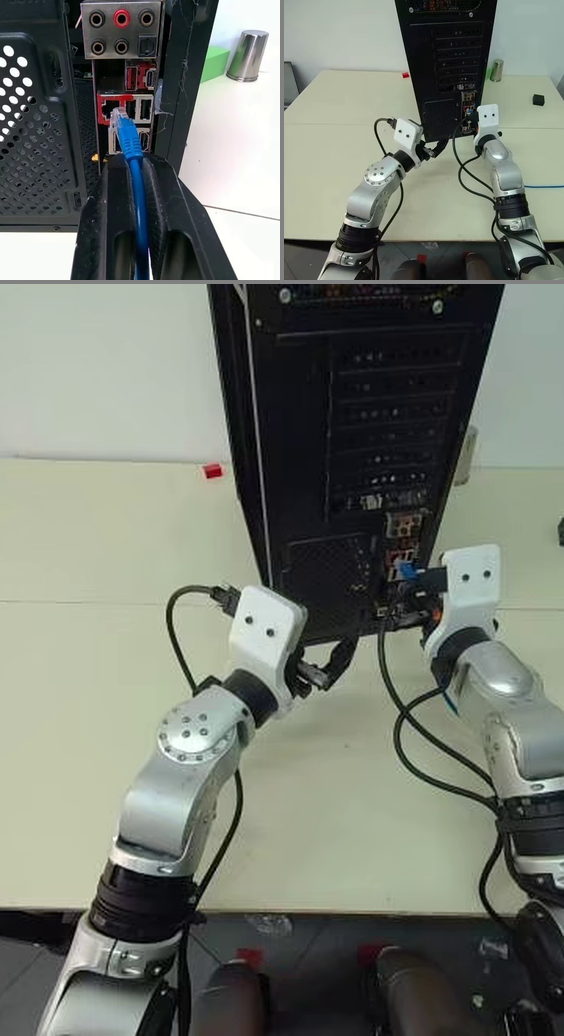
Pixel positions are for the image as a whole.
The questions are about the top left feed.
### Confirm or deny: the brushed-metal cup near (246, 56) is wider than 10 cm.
no

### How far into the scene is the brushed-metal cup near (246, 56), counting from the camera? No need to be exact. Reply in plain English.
The camera is separated from the brushed-metal cup near (246, 56) by 44 cm.

